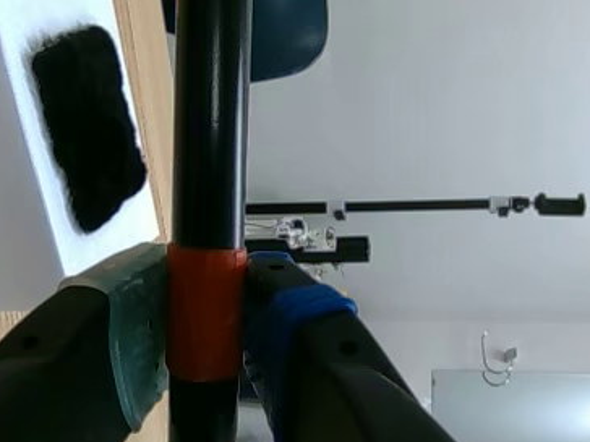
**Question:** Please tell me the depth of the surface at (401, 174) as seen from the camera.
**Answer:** 199.5 centimeters

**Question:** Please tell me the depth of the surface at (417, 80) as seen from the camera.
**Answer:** 174.9 centimeters

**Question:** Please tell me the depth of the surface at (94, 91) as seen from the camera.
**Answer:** 33.2 centimeters

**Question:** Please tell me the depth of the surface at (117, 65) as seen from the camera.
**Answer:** 35.5 centimeters

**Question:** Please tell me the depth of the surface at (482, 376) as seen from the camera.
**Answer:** 251.7 centimeters

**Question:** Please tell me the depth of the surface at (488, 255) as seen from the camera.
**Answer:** 223.7 centimeters

